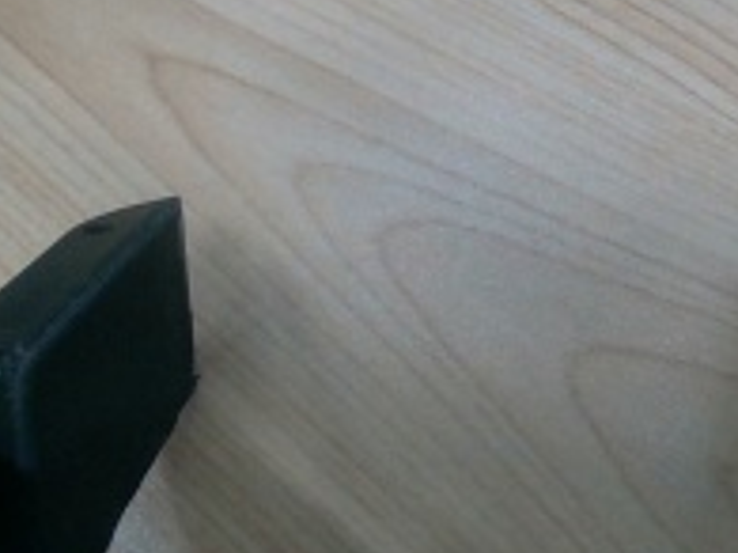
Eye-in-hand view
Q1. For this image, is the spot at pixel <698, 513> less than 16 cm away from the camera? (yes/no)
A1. yes

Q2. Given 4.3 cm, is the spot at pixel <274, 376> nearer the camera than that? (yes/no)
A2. no

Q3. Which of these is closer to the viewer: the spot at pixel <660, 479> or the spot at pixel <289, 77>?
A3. spot at pixel <660, 479>

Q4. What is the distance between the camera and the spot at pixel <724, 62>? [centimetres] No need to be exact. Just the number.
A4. 12

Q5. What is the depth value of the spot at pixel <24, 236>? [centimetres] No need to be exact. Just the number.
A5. 11

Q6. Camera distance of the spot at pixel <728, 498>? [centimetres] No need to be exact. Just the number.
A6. 9

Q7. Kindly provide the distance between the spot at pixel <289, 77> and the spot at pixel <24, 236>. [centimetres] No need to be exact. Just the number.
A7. 4

